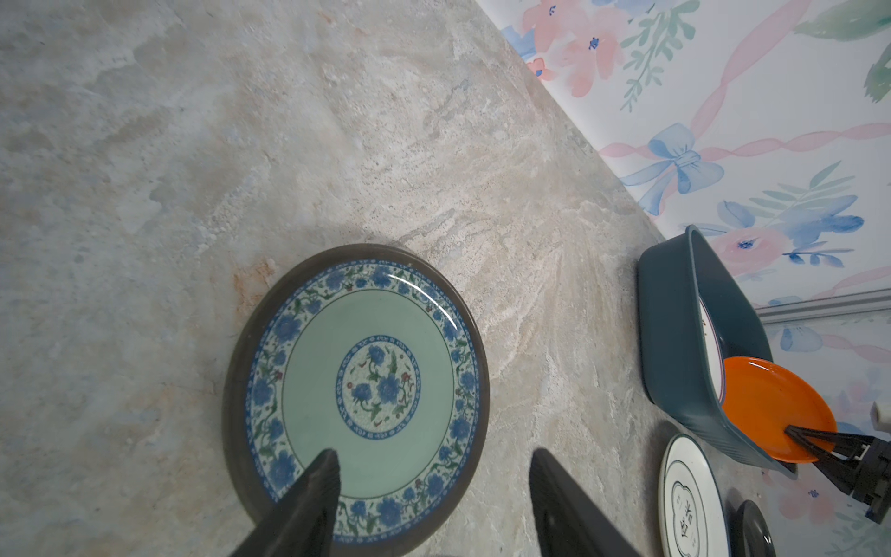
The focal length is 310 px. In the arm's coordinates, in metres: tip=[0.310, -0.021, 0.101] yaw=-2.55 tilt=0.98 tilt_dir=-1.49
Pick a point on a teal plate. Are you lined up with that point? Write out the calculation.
Teal plate: pixel (357, 370)
Spot straight below the gripper: (340, 436)
Offset right in the picture: about 0.006 m
Offset up in the picture: about 0.031 m
Picture right, in the arm's axes = (cos(yaw), sin(yaw)) = (cos(-2.55), sin(-2.55)) = (-0.830, -0.558)
Picture up, in the arm's axes = (-sin(yaw), cos(yaw)) = (0.558, -0.830)
Move = offset right * picture right + offset up * picture up = 0.006 * (-0.830, -0.558) + 0.031 * (0.558, -0.830) = (0.012, -0.029) m
New position = tip + move = (0.310, -0.021) + (0.012, -0.029) = (0.322, -0.050) m
Length of the move = sqrt(0.012^2 + (-0.029)^2) = 0.031 m
Lined up (within 0.02 m)? 0.031 >= 0.02, so no
